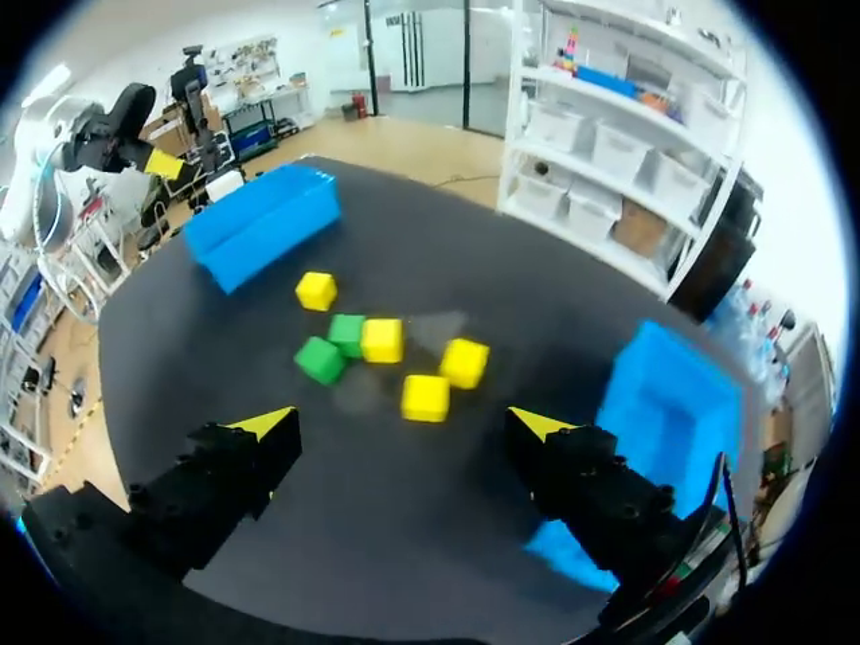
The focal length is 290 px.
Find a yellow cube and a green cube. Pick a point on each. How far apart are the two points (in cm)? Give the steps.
Yellow cube: pixel (464, 362), depth ≈ 23.4 cm
Green cube: pixel (320, 362), depth ≈ 24.0 cm
Offset across the image ≈ 12.5 cm
Depth offset = 24.0 - 23.4 = 0.6 cm
Straight-line distance = sqrt(offset across the image^2 + depth offset^2) = sqrt(12.5^2 + 0.6^2) = 12.5 cm
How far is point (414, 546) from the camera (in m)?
0.165
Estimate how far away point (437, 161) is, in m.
2.115
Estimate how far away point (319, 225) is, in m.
0.396
